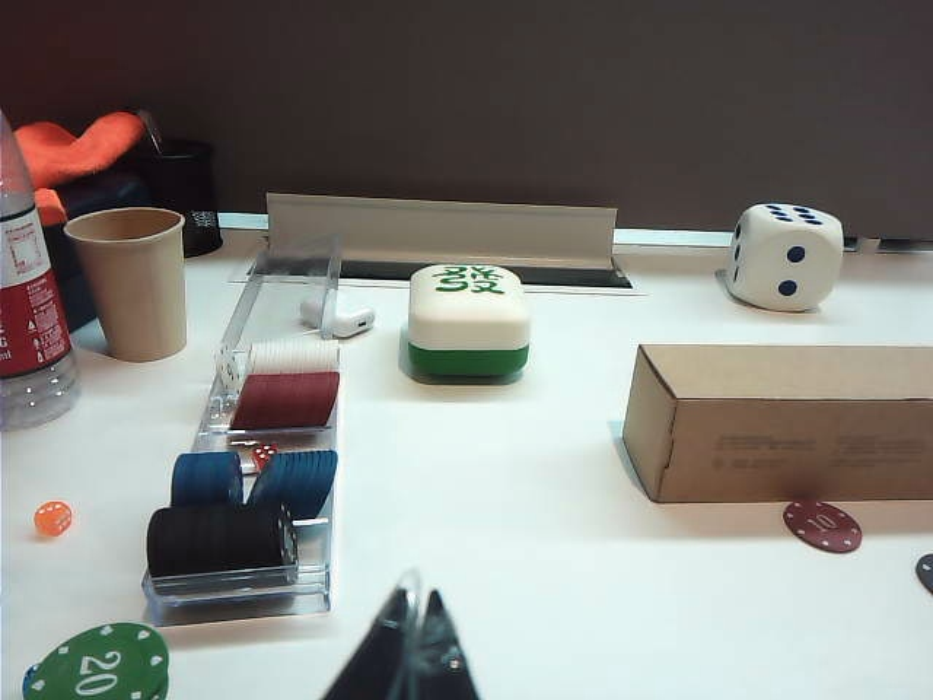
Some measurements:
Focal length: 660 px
(1) If you use the bottle as a reference, is the large die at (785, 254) on the left or the right in the photo?
Solution: right
(2) If the large die stays put, does the box at (736, 423) need a nudge closer to the camera or farther from the camera to meet it?
Solution: farther
(3) What should the robot do to move the paper cup at (127, 248) to where the bottle at (37, 356) is? Give the distances along the camera's left/right, up/down and forward/back. Measure in centimeters.
Solution: left 2.9 centimetres / down 7.0 centimetres / back 4.4 centimetres
(4) The box at (736, 423) is fixed in place; which horizontal direction should the paper cup be shifted to reach it?
Solution: right
(5) Where is the box at (736, 423) vertically in the frame compared to the paper cup, up or down?
Solution: down
(6) Up or down in the image: which way must the box at (736, 423) move to reach the large die?
Solution: up
